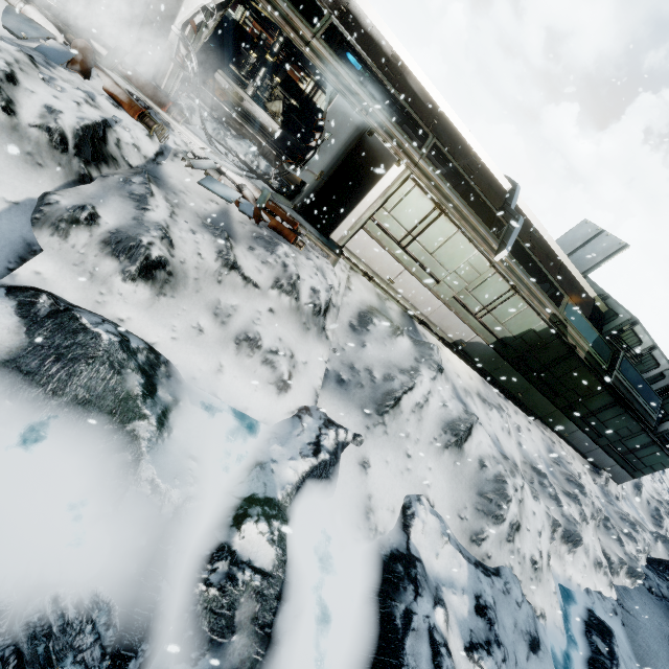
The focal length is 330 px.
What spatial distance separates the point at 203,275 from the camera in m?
5.70

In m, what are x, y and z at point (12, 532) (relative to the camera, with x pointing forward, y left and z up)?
(3.13, 3.01, -1.85)

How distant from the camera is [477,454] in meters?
8.52

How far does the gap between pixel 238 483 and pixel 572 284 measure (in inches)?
544

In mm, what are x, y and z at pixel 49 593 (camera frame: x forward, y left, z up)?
(2988, 2545, -2311)

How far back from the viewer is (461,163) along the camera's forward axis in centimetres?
1017

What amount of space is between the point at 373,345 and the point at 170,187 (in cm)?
546

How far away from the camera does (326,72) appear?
297 inches

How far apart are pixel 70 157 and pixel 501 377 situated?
13282 millimetres

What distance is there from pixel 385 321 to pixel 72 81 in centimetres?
783

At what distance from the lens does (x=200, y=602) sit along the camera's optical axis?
351cm

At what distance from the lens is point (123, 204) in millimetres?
5285

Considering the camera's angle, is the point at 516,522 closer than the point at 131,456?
No

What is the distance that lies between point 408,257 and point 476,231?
206 centimetres

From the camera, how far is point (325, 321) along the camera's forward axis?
7676 mm

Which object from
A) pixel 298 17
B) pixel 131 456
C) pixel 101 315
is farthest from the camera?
pixel 298 17

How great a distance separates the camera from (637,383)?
1233 centimetres

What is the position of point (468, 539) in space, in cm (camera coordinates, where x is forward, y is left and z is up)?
(723, -290, -444)

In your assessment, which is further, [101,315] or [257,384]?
[257,384]

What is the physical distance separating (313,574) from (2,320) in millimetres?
5030

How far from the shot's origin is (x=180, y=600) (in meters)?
3.56

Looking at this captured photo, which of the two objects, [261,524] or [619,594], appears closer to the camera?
[261,524]

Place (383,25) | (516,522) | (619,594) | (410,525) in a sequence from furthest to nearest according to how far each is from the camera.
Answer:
(619,594) → (383,25) → (516,522) → (410,525)
